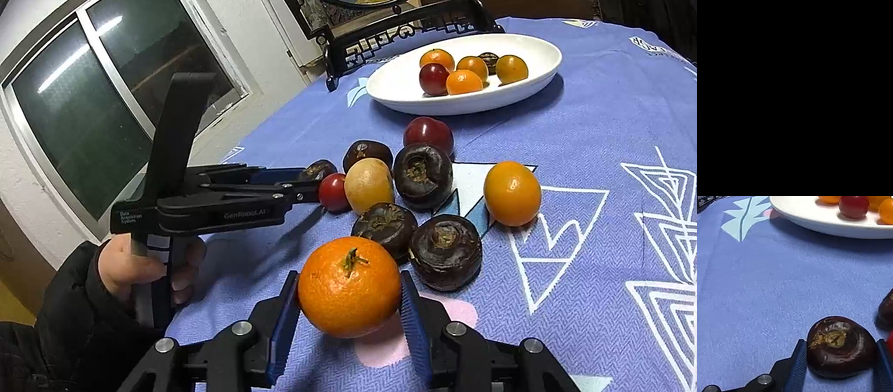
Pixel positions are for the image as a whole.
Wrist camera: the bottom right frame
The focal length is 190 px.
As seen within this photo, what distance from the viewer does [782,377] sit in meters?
0.09

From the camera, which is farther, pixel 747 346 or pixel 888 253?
pixel 888 253

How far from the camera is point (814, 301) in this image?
0.16 meters

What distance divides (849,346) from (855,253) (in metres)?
0.11

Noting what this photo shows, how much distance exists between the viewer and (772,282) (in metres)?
0.18

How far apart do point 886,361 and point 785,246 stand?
0.17m

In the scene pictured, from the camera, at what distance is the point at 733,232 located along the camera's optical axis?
25.6cm

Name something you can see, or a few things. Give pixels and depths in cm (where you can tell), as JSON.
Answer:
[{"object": "white oval plate", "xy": [795, 205], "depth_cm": 25.4}, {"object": "dark red plum", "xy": [854, 204], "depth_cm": 19.4}, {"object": "dark brown water chestnut", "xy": [841, 346]}]

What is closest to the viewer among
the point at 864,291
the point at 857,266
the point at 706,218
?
the point at 864,291

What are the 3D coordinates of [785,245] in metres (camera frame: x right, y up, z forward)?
(-0.012, 0.056, 0.211)

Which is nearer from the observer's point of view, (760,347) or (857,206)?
(760,347)

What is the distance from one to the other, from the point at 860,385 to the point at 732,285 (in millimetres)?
149

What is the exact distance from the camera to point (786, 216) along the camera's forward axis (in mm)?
196

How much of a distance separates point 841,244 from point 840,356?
13.4 cm

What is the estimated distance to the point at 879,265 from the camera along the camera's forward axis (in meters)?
0.17

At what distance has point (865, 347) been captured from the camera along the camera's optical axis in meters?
0.10

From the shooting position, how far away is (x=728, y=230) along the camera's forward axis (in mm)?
264

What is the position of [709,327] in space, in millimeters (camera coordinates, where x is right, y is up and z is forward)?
(-81, -29, 159)
